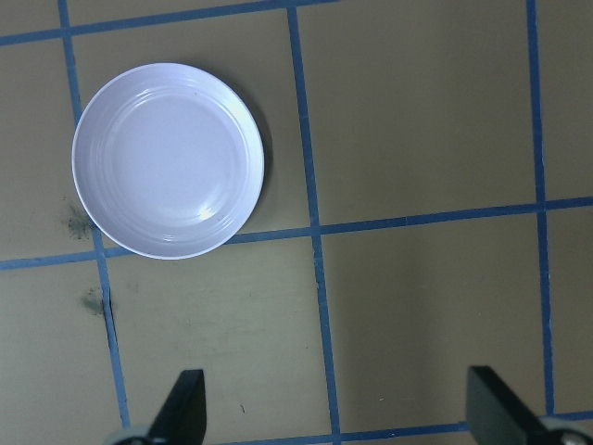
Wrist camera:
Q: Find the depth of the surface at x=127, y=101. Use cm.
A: 44.9cm.
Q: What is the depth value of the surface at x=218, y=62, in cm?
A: It's about 45.4cm away.
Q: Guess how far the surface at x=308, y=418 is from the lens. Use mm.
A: I'd estimate 488mm.
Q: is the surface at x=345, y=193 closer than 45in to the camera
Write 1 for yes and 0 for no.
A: 1
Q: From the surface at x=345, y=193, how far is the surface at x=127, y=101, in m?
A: approx 0.249m
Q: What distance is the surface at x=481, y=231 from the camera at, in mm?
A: 461mm.
